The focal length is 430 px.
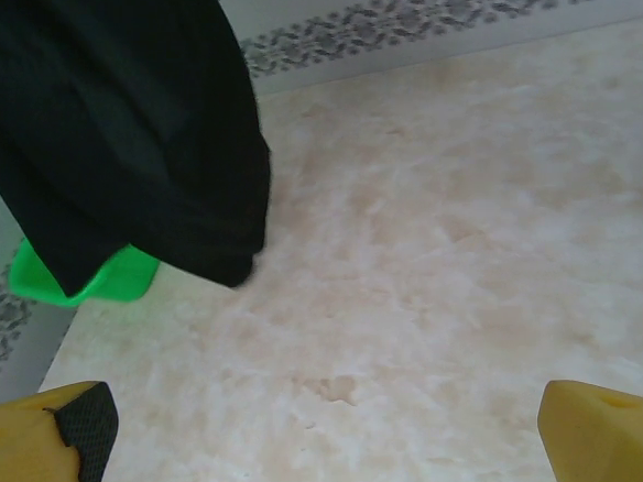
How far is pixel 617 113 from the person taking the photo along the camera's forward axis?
0.403 metres

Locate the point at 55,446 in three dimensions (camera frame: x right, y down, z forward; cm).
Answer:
(-4.7, 3.6, 7.6)

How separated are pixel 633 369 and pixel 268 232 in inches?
16.03

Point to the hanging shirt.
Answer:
(116, 113)

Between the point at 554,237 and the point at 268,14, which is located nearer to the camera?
the point at 554,237

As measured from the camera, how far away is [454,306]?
0.401 metres

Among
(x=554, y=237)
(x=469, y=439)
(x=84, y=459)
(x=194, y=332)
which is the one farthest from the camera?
(x=194, y=332)

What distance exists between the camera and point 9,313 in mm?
691

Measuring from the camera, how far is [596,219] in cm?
37.1

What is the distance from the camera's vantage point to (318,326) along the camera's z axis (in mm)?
465

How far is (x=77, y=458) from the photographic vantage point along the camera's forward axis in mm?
82

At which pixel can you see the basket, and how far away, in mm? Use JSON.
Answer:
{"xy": [130, 275], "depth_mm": 602}

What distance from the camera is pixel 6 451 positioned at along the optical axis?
0.065 metres

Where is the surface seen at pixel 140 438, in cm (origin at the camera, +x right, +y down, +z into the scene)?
(-21.8, 23.8, 52.0)

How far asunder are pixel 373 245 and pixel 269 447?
0.233 metres

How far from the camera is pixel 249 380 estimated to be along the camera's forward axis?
47.9 centimetres

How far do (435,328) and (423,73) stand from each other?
0.339 metres

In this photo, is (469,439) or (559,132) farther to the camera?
(559,132)

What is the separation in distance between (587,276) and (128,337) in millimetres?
572
